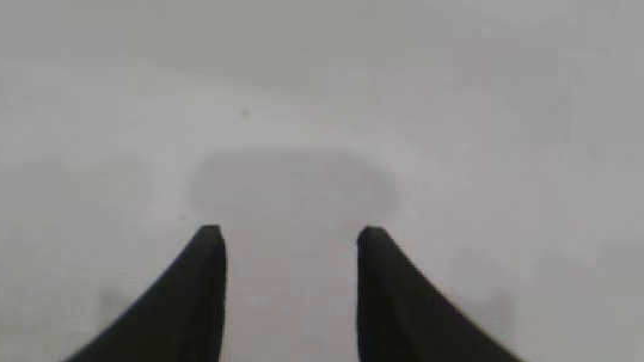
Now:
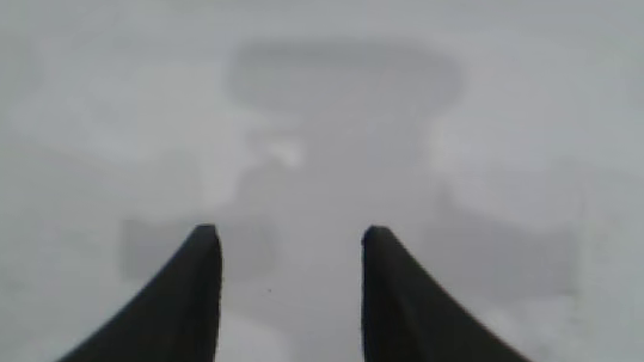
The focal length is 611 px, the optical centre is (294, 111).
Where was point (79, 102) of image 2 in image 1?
[313, 199]
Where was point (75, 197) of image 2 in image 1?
[297, 289]
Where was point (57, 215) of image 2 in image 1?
[277, 304]
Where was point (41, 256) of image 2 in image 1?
[255, 341]
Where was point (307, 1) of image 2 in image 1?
[529, 147]
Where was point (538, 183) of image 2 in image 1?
out of view
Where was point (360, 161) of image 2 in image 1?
[567, 303]
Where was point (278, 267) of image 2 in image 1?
out of view
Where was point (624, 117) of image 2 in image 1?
out of view
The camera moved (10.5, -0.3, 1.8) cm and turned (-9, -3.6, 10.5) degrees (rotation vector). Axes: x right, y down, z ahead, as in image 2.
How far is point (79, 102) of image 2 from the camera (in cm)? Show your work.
Match in image 1: (313, 199)
Lens distortion: small
Corrected for the turn = (313, 199) rotated by (9, 3.6, -10.5) degrees = (358, 95)
Disparity in x = 358 - 79 = 279 px
Pixels from centre = 358 - 294 = 64 px
Depth = (focal length * move right - pixels from centre * move ahead) / disparity = (611 * 10.5 - 64 * 1.8) / 279 = (6415.5 - 115.2) / 279 = 6300.3 / 279 = 22.6 cm
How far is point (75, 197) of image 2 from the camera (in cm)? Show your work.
Match in image 1: (297, 289)
Lens distortion: small
Corrected for the turn = (297, 289) rotated by (9, 3.6, -10.5) degrees = (358, 183)
Disparity in x = 358 - 75 = 283 px
Pixels from centre = 358 - 294 = 64 px
Depth = (focal length * move right - pixels from centre * move ahead) / disparity = (611 * 10.5 - 64 * 1.8) / 283 = (6415.5 - 115.2) / 283 = 6300.3 / 283 = 22.3 cm
